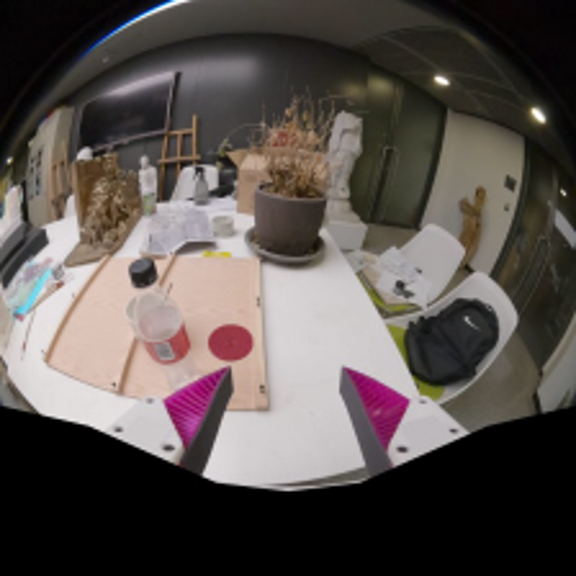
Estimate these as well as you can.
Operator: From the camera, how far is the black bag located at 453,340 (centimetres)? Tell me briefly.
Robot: Depth: 67.3 centimeters.
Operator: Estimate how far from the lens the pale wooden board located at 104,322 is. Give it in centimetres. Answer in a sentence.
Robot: The depth is 38.6 centimeters.
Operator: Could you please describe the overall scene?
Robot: A gripper with two pink-lined fingers faces a white table in what looks like an art studio. On the table are a wooden board with a clear bottle and a red disc, a potted dried plant, papers and a sculpted piece. White chairs, an easel, statues and a large dark screen on the wall surround it.
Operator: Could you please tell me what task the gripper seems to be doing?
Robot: Possibly moving the bottle to the red disc
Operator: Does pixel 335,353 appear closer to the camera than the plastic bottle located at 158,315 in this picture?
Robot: Nope
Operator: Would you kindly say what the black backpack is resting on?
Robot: A white chair
